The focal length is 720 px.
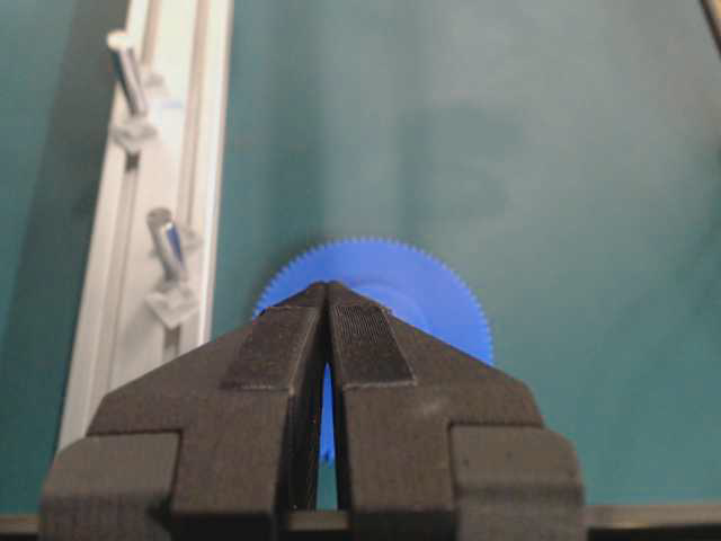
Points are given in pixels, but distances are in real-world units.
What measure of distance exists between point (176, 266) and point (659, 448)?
0.845ft

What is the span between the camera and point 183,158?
407 millimetres

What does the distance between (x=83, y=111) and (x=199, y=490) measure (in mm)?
402

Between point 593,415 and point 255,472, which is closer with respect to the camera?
point 255,472

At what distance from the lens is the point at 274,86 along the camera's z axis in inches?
18.16

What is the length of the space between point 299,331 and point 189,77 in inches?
13.67

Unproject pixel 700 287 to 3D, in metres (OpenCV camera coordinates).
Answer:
(0.202, 0.013, 0.409)

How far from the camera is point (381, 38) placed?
19.24 inches

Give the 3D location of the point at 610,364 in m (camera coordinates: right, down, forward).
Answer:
(0.140, 0.053, 0.381)

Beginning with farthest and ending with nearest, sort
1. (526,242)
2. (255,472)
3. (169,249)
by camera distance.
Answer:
(526,242)
(169,249)
(255,472)

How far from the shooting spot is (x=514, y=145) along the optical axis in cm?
45.0

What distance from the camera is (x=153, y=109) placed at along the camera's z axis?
418 mm

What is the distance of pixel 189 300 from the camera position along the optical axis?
0.349m

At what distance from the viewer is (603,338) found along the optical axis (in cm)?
38.9

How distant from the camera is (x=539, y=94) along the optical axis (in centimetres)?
47.4

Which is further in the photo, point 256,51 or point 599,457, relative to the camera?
point 256,51

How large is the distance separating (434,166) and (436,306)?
10.2 centimetres

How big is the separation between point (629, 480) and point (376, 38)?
31.7 centimetres

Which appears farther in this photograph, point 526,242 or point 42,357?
point 526,242

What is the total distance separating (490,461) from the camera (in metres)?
0.085

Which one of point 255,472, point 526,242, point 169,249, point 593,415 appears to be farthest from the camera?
point 526,242

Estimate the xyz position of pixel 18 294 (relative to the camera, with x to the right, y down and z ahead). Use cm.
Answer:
(-17.4, 1.5, 37.7)

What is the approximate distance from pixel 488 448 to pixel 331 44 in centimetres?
43.1
